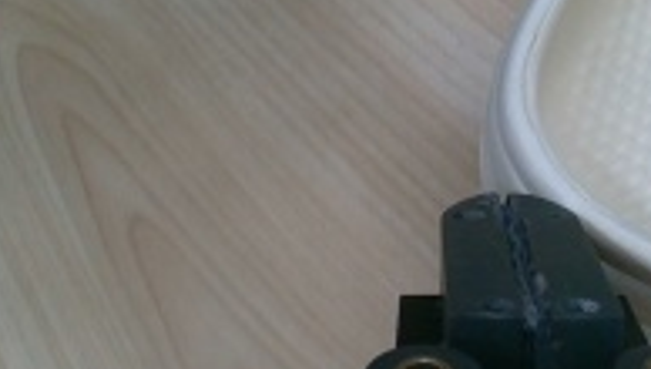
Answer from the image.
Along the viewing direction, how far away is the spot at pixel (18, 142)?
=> 24.0 centimeters.
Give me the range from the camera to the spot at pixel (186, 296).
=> Its depth is about 19.1 centimeters.
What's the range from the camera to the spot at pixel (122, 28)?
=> Depth: 25.1 centimeters.
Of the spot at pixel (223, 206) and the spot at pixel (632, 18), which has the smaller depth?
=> Looks like the spot at pixel (632, 18).
